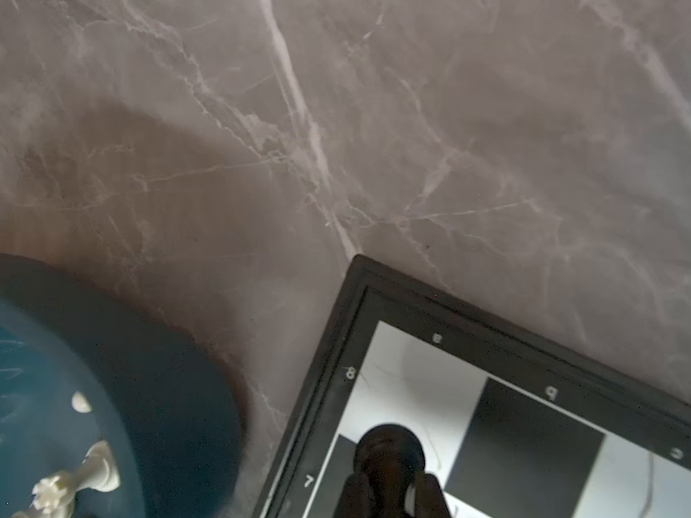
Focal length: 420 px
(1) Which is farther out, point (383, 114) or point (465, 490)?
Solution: point (383, 114)
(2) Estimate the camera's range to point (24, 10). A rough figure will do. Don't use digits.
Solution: two hundred five millimetres
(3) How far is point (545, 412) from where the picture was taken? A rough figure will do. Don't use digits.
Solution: one hundred sixteen millimetres
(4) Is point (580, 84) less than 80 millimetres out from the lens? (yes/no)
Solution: no
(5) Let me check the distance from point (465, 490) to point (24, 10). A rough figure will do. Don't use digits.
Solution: two hundred sixty millimetres
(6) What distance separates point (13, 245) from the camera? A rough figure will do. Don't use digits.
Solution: two hundred one millimetres
